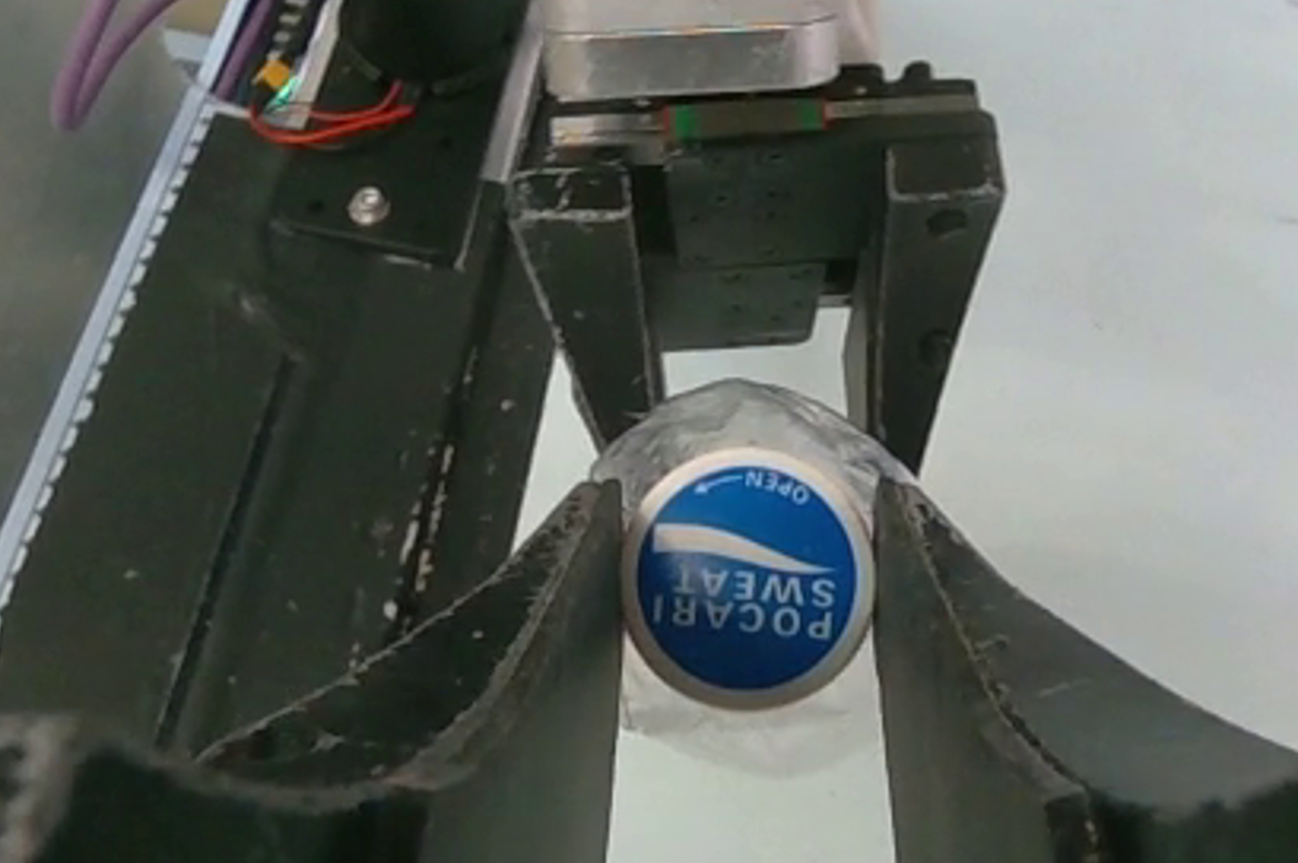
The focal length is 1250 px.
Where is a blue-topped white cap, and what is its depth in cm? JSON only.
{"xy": [750, 547], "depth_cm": 13.8}
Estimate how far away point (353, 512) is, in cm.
42.6
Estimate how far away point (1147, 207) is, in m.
0.554
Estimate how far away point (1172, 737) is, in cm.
7.4
